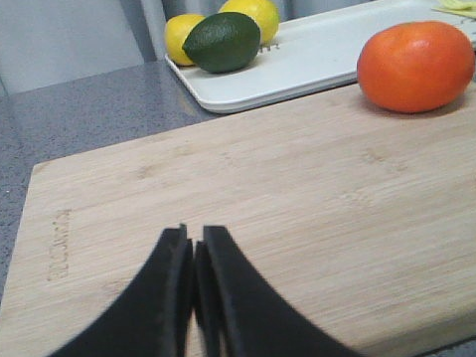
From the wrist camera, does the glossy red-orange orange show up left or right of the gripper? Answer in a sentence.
That's right.

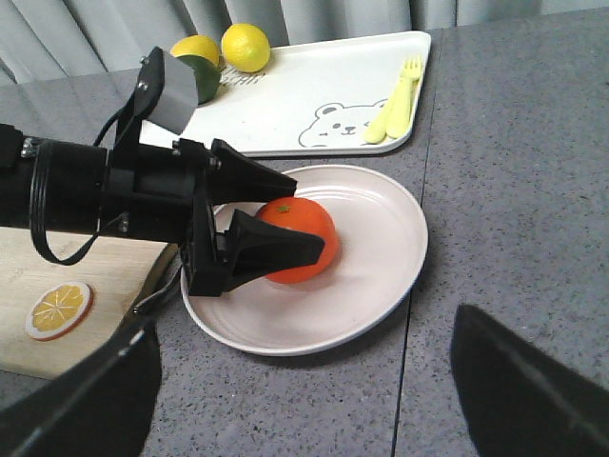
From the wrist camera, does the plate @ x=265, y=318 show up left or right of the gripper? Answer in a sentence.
That's left.

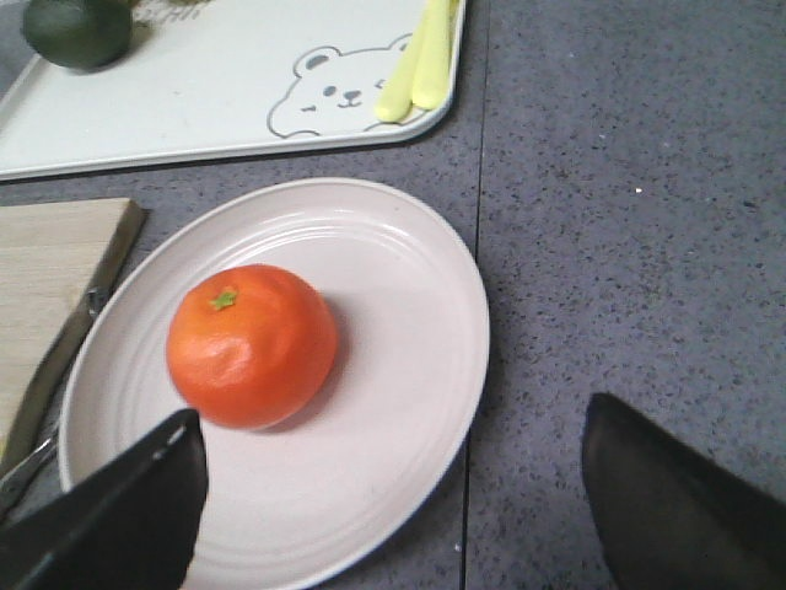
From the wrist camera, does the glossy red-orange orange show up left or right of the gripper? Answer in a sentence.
That's left.

